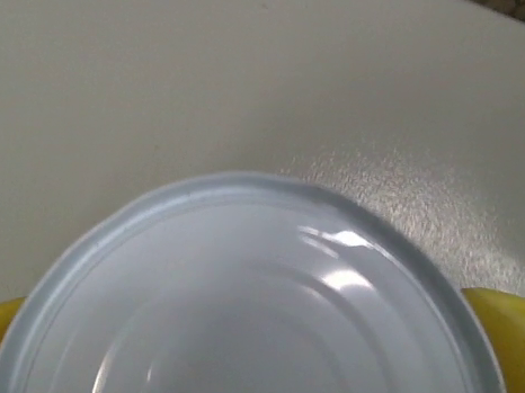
the tin at <242, 298> vertical misalignment, end effector frame = 0.012 meters up.
left/right shift for the tin at <242, 298> = 0.002 meters left.
